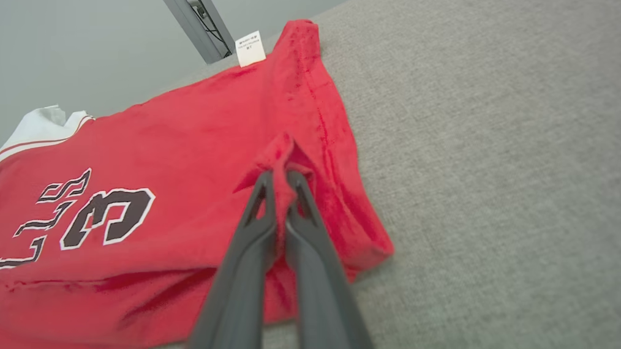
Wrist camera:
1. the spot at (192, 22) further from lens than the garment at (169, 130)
yes
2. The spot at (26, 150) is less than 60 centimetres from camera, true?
yes
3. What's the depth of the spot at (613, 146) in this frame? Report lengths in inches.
5
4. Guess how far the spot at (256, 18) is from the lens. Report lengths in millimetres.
586
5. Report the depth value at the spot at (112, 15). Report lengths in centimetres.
52
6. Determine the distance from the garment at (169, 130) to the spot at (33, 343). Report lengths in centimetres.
16
